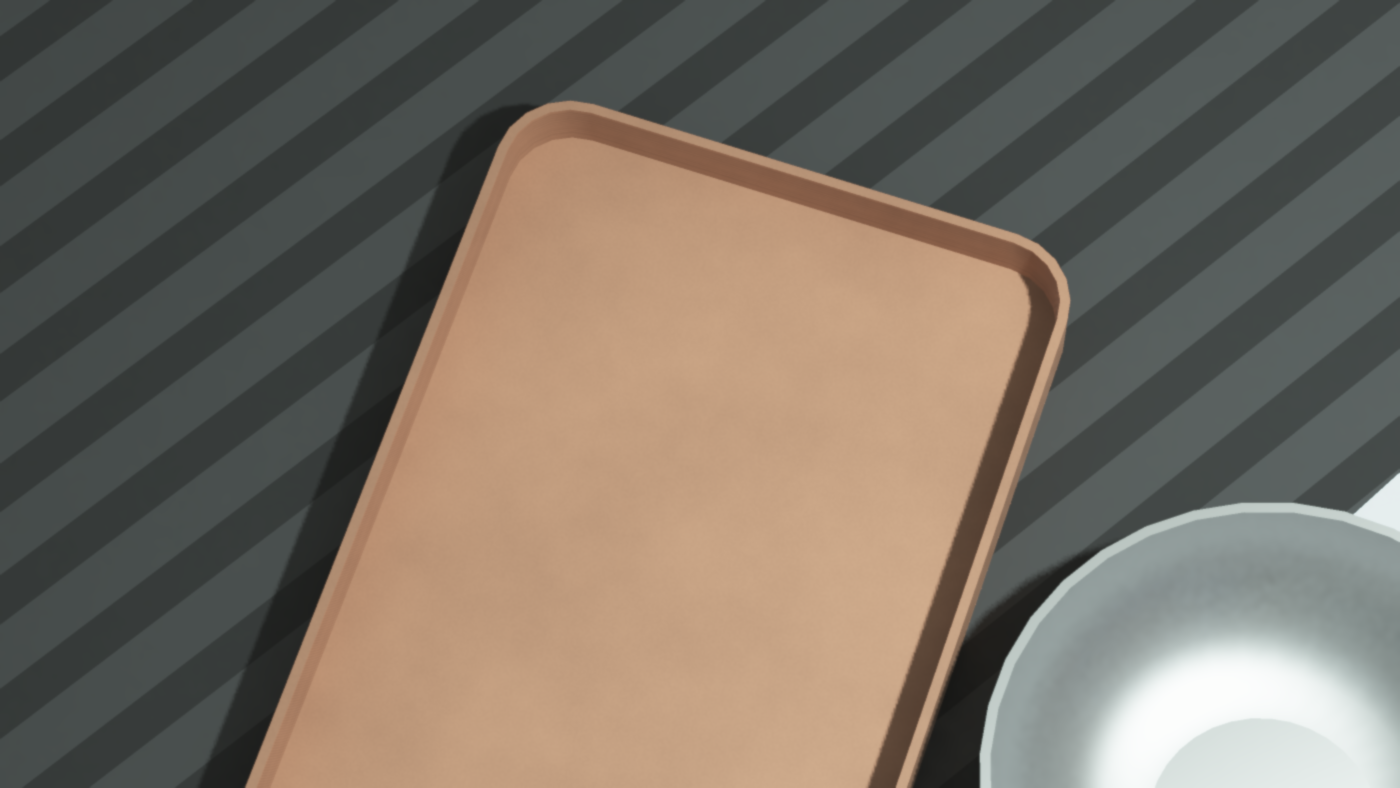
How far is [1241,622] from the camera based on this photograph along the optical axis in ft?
5.170

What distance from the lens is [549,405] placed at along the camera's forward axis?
161.6 cm

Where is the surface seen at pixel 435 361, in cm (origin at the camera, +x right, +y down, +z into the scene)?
(-8.2, -1.0, 161.8)

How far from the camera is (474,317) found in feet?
5.340

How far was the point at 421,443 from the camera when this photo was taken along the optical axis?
1612mm

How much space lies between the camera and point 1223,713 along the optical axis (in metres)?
1.574

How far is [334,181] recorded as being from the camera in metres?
1.649

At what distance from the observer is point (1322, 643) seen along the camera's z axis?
1575mm

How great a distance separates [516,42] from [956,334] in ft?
0.567

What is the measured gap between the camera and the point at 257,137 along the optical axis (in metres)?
1.656

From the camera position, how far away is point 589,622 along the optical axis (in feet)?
5.212

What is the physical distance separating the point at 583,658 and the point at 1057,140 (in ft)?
0.753

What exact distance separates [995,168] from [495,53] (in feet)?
0.538

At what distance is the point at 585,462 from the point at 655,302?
58mm

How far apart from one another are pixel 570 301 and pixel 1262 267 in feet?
0.713

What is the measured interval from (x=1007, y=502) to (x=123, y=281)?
287 mm

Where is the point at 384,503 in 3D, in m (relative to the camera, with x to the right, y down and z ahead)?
(-0.097, 0.034, 1.604)

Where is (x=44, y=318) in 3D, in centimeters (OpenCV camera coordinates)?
(-20.5, -2.4, 163.2)
